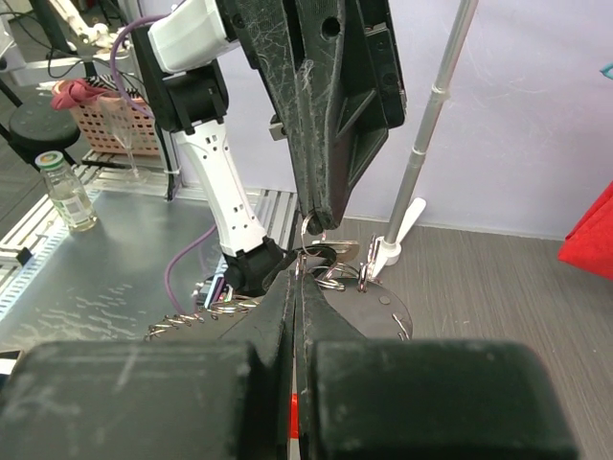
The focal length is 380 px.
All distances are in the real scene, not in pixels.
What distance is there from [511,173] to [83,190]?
2.915 feet

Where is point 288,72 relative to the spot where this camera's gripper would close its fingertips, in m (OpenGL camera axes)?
(-0.003, 0.086, -0.008)

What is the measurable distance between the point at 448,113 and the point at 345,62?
61.6 centimetres

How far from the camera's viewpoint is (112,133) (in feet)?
2.911

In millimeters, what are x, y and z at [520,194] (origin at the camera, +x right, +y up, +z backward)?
(476, 87, -809)

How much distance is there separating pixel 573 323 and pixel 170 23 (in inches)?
30.89

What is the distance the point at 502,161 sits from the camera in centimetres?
76.5

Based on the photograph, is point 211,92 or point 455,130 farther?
point 455,130

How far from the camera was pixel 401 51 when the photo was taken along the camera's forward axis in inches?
25.20

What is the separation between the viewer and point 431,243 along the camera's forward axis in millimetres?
804

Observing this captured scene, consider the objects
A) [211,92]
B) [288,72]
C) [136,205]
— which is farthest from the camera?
[136,205]

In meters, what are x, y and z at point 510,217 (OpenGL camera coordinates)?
(0.479, 0.039, -0.854)

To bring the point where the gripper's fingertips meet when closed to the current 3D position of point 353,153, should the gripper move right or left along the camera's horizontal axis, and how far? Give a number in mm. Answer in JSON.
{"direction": "right", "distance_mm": 28}

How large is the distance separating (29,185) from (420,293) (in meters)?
1.906

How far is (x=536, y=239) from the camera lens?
82.3 cm

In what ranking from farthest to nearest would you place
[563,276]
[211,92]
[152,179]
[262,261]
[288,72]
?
[152,179] → [563,276] → [262,261] → [211,92] → [288,72]

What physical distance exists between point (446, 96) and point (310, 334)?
51.9 centimetres

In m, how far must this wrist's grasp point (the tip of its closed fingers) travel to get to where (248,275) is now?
0.430

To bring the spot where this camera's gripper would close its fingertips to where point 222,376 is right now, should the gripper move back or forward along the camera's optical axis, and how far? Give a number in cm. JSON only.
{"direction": "back", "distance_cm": 11.6}

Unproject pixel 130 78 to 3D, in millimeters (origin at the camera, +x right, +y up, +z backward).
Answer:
(-325, 297, -711)

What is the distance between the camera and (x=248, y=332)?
8.6cm

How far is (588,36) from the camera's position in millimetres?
596

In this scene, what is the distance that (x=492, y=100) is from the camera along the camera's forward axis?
0.685 m

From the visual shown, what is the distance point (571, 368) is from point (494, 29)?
1.867 feet

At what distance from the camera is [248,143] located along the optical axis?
2.718ft

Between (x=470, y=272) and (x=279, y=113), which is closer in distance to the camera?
(x=279, y=113)
